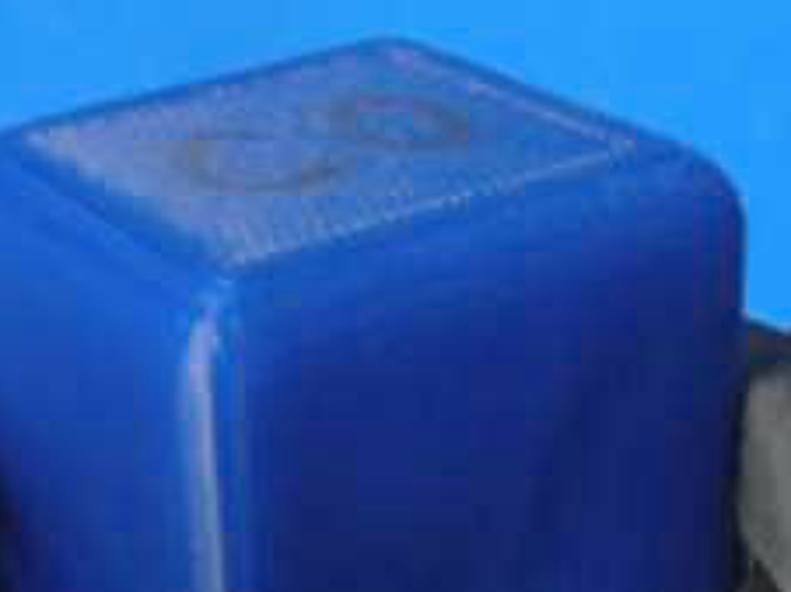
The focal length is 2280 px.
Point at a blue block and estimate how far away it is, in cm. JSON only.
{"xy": [344, 464], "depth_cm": 12.0}
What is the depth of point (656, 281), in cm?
13.0
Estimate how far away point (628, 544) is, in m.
0.13
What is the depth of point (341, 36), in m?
0.36
